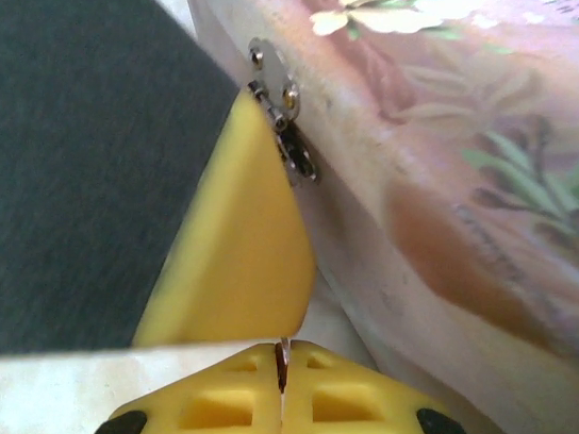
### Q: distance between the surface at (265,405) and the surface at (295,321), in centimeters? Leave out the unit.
1.7

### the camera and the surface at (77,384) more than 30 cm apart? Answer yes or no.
no

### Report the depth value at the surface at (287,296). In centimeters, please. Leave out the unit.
7.2

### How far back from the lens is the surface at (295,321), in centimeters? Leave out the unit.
7.8

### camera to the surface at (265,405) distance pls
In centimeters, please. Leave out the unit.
6.6

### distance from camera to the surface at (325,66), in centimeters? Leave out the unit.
7.4

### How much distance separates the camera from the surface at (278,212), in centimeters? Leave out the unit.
6.2

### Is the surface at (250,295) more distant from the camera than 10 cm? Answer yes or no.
no

